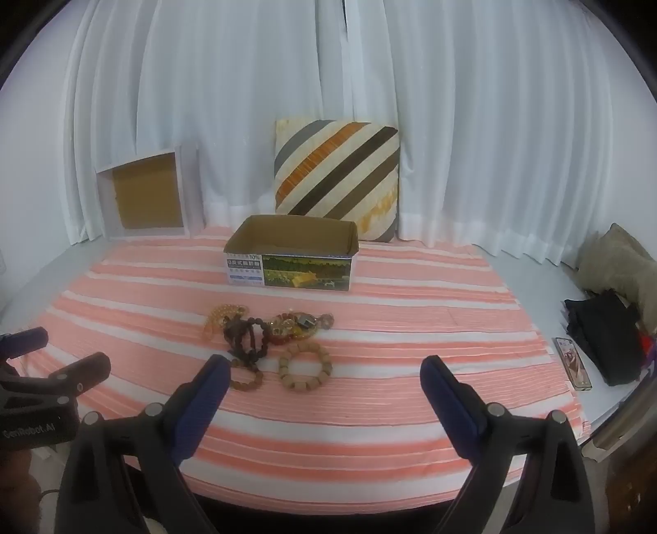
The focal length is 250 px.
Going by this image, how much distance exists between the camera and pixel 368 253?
0.706 metres

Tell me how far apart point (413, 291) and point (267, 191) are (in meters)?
0.549

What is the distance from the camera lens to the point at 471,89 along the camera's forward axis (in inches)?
19.90

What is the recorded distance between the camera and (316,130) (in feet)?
2.148

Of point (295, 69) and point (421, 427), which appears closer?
point (421, 427)

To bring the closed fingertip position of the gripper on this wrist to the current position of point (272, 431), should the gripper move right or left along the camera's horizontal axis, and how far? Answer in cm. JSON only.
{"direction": "left", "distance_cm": 6.6}

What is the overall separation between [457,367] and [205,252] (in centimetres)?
68.1

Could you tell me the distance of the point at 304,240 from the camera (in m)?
0.682

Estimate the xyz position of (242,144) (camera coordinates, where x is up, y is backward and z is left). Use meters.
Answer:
(0.424, -0.657, 0.250)

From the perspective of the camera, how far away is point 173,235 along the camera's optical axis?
0.764 metres

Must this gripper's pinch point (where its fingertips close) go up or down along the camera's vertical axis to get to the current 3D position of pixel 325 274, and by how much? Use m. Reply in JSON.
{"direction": "up", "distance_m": 0.054}

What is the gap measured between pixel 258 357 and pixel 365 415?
0.179 metres

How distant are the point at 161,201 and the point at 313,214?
1.928ft

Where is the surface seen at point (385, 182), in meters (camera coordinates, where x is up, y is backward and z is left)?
(0.305, -0.701, -0.184)

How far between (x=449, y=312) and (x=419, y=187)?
43.1cm

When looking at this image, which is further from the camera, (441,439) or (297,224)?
(297,224)

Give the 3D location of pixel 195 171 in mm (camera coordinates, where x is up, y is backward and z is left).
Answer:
(374, -701, 429)

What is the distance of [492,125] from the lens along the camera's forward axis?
1.863 feet

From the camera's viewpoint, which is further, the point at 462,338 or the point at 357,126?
the point at 357,126

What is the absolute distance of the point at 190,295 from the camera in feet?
1.618

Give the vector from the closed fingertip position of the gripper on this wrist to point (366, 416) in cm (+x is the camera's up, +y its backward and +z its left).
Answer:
(-13.9, -16.8, -5.5)

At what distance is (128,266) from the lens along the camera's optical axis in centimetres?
58.1

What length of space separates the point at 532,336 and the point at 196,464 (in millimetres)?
668

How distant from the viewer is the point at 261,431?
10.62 inches

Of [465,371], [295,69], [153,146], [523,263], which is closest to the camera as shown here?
[465,371]

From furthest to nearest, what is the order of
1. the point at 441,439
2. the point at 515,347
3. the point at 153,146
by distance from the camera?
the point at 153,146
the point at 515,347
the point at 441,439

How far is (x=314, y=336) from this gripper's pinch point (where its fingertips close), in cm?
30.2
